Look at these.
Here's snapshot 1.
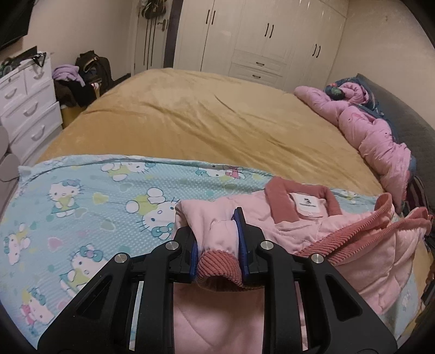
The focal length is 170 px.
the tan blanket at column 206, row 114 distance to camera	62.5 centimeters
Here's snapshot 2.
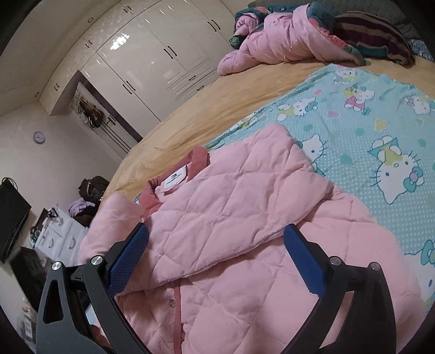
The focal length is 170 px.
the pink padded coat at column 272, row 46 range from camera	61.3 centimeters
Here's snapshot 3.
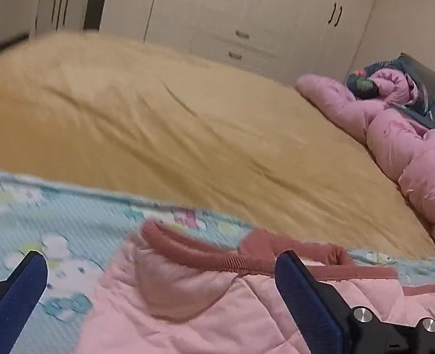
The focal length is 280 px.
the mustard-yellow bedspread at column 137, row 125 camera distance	58.7 centimeters
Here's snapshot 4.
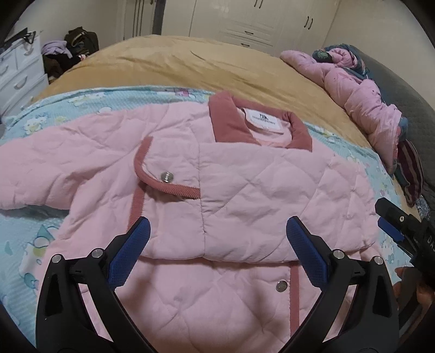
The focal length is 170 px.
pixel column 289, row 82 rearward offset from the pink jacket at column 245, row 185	53.6 centimeters
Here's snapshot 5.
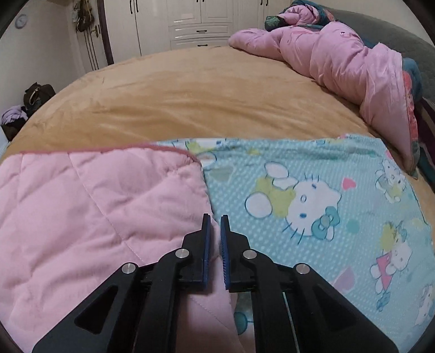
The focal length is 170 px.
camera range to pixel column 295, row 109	32.5 centimeters
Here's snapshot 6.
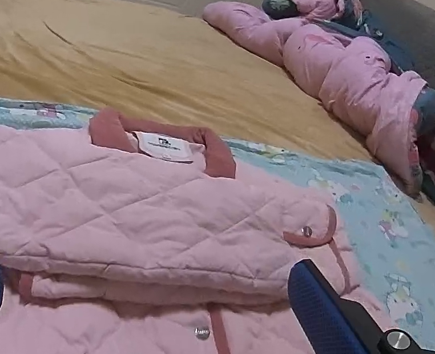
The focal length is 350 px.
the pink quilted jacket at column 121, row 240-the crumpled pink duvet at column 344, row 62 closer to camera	the pink quilted jacket
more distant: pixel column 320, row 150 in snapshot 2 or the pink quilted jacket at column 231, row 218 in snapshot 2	pixel column 320, row 150 in snapshot 2
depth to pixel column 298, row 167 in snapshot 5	21.0 centimeters
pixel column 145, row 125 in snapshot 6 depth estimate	56.5 centimeters
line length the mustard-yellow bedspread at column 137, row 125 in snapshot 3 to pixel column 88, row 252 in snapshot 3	34.9 centimeters
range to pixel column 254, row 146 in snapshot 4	23.5 centimeters
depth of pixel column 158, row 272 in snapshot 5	5.9 centimeters
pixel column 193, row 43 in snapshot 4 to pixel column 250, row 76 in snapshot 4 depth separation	30.7 centimeters
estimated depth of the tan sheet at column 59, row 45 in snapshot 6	79.6 centimeters
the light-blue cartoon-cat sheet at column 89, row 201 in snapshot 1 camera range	26.9 centimeters
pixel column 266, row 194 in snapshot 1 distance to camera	34.3 centimeters
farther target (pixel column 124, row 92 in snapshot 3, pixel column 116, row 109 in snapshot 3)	pixel column 124, row 92 in snapshot 3
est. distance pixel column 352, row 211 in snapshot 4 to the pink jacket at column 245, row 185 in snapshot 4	19.9 centimeters
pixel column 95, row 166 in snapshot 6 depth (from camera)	36.3 centimeters
